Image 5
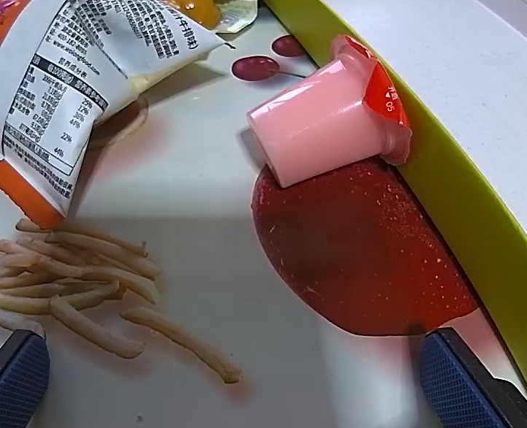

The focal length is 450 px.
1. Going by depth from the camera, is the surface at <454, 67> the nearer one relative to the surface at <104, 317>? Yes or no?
No
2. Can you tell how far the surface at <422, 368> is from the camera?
Roughly 9.8 centimeters
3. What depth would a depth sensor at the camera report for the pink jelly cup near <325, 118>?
Roughly 12.0 centimeters
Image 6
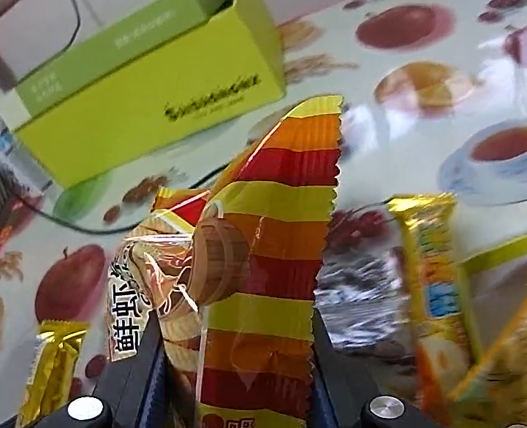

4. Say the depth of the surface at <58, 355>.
Roughly 20.6 centimeters
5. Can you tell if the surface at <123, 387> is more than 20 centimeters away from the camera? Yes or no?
No
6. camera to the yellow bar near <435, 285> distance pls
Roughly 18.5 centimeters
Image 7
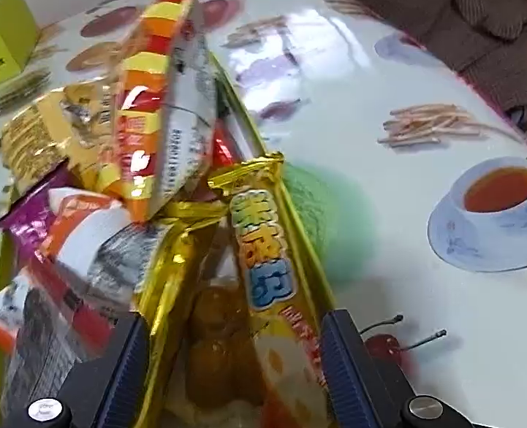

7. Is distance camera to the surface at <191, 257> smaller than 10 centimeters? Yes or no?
No
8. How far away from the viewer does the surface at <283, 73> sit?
Roughly 32.3 centimeters
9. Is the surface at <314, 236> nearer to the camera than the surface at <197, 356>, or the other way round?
The surface at <197, 356>
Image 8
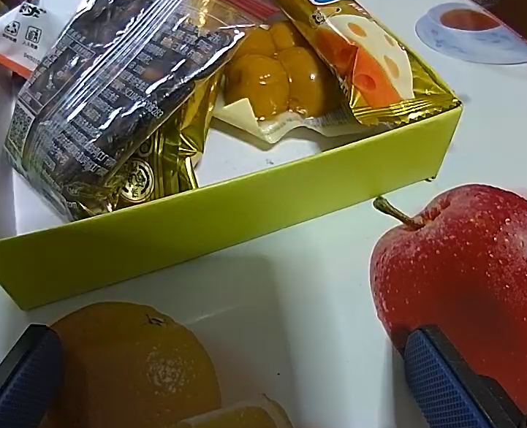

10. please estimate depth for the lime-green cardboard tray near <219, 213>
Roughly 12.6 centimeters
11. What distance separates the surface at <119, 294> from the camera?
Roughly 13.2 centimeters
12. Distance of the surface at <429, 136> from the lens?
Roughly 13.9 centimeters
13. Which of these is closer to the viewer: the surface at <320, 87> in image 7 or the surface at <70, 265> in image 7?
The surface at <70, 265> in image 7
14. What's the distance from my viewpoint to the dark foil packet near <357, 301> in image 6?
Roughly 20.7 centimeters
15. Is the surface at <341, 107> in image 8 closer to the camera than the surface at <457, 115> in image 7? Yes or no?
Yes
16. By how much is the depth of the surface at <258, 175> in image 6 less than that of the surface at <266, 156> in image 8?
6.9 centimeters
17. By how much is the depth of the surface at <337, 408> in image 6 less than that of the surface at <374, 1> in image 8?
17.0 centimeters
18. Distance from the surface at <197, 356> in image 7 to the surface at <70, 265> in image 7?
Roughly 6.2 centimeters
